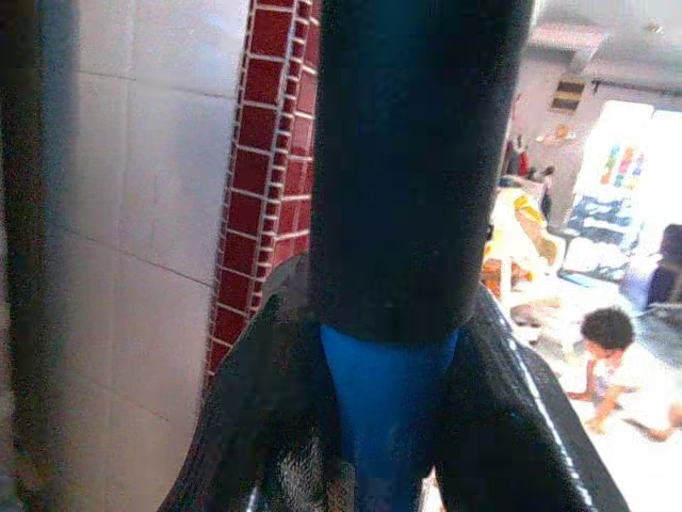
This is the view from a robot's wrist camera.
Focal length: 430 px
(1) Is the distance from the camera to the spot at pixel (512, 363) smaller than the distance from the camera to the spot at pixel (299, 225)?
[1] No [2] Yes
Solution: 2
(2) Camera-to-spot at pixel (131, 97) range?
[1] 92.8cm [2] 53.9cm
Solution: 2
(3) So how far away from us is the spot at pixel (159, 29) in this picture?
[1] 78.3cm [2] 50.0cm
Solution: 2
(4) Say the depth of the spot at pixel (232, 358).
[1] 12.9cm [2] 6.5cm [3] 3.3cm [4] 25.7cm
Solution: 2
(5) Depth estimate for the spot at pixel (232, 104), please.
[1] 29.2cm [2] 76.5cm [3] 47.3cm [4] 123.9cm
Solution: 3
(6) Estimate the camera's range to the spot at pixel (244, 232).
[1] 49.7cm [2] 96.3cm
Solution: 1
